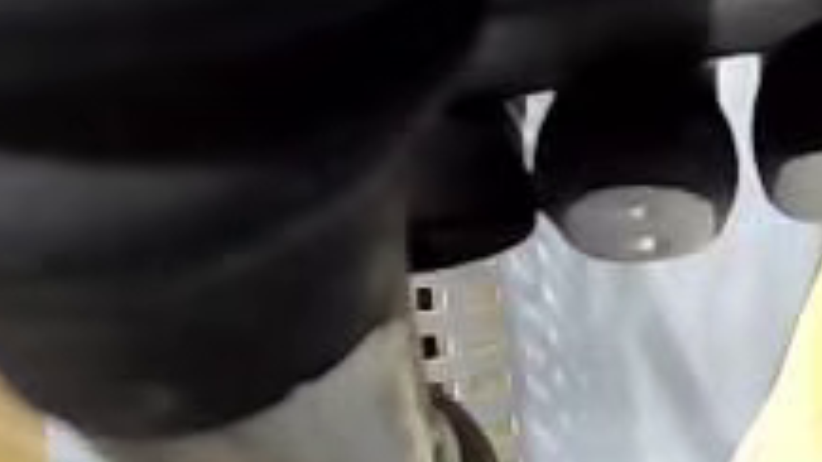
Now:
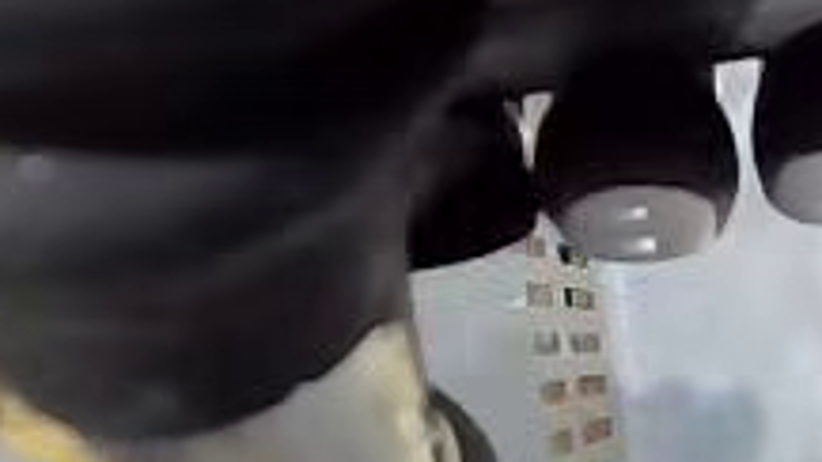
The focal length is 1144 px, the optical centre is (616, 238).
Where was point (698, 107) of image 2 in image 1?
on the gripper
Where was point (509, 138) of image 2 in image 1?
on the gripper
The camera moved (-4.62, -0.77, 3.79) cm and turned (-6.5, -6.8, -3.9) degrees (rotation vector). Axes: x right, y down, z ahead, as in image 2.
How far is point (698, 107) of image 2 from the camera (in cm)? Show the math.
Match in image 1: it moves with the camera, so can't triangulate
Estimated depth ≈ 10.0 cm
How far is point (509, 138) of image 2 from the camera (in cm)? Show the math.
Match in image 1: it moves with the camera, so can't triangulate
Estimated depth ≈ 11.0 cm
